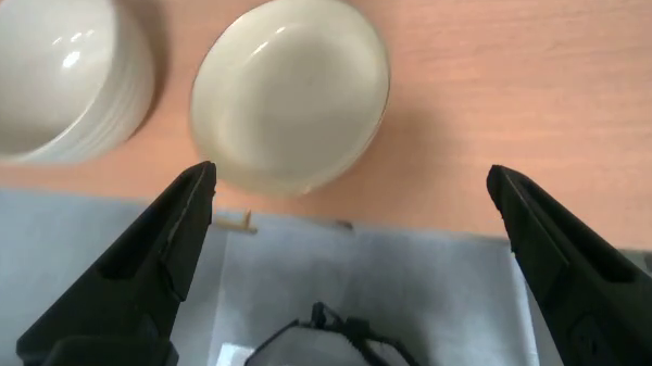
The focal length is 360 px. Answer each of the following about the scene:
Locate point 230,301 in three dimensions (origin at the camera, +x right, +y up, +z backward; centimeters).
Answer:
(-29.7, -37.1, -111.1)

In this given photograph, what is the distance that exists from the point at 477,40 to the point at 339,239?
798mm

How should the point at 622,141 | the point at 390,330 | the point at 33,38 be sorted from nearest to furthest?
the point at 622,141
the point at 33,38
the point at 390,330

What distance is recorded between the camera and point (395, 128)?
10.02 inches

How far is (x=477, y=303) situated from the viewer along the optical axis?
0.893m

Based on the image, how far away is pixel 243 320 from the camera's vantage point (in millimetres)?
1097

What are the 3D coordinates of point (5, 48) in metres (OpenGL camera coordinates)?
(-0.274, 0.115, -0.304)

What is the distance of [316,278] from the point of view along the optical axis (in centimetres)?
101.9

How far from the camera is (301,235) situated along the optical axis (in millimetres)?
1039

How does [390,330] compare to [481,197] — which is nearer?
[481,197]

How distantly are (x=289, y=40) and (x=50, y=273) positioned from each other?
0.569m

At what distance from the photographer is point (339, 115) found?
267mm

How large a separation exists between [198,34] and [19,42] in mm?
150

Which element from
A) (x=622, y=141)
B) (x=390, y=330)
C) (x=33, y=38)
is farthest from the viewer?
(x=390, y=330)

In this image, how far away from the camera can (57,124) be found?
0.316 meters

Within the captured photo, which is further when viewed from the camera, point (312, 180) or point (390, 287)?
point (390, 287)

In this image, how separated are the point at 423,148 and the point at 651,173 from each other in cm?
13.1

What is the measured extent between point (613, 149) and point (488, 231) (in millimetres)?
91

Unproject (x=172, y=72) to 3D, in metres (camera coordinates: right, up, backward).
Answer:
(-0.140, 0.101, -0.324)

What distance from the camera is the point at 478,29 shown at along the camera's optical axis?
258 millimetres

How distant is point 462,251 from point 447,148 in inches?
29.47

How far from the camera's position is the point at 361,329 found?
979 millimetres

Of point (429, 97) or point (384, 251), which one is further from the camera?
point (384, 251)
